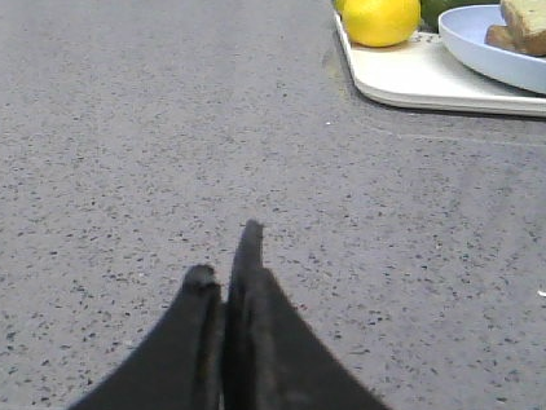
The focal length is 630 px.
The camera depth at the tray at [404, 80] is 488 millimetres.
From where the picture was taken, the point at [370, 300] is about 248 millimetres away.
The tray at [404, 80] and the point at [64, 268] are 324 millimetres apart.
The point at [296, 184] has a depth from the camera of 325 millimetres.
The actual distance between the point at [153, 79] and the point at [296, 184] is close to 182 millimetres.
The direct distance between the point at [370, 300] and the point at [472, 54] works out to 292 millimetres.
